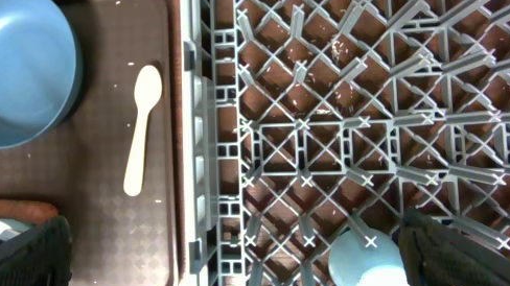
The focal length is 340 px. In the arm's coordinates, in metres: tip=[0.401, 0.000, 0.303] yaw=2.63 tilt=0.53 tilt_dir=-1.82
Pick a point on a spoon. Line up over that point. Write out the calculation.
Spoon: pixel (149, 82)
Where the gripper would land: (269, 171)
Offset right in the image ≈ -0.145 m
Offset up in the image ≈ 0.105 m
Image right, in the arm's axes = (cos(yaw), sin(yaw)) = (cos(2.63), sin(2.63)) = (-0.872, 0.490)
Image up, in the arm's axes = (-sin(yaw), cos(yaw)) = (-0.490, -0.872)
Move = offset right × image right + offset up × image up = -0.145 × (-0.872, 0.490) + 0.105 × (-0.490, -0.872) = (0.075, -0.163) m
Target = tip + move = (0.401, 0.000) + (0.075, -0.163) = (0.476, -0.163) m
Length of the move = √(0.075² + (-0.163)²) = 0.179 m
Lined up before the move (within 0.02 m)? 0.179 ≥ 0.02, so no
